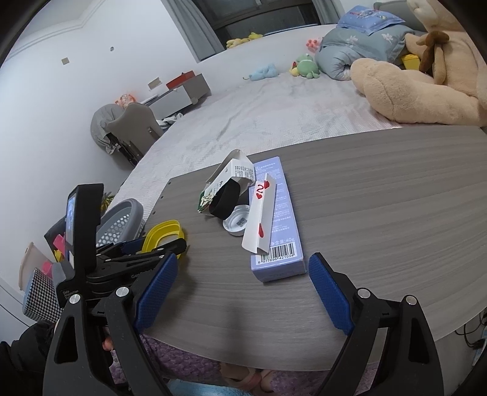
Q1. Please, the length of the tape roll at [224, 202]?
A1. Taking its longest dimension, the tape roll at [224, 202] measures about 1.8 in.

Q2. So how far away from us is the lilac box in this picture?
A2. From the look of it, the lilac box is 5.5 in from the camera.

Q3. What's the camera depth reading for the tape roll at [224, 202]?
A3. From the lens, the tape roll at [224, 202] is about 8.1 in away.

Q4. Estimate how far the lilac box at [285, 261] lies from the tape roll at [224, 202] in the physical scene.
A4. The tape roll at [224, 202] and the lilac box at [285, 261] sit about 3.8 in from each other.

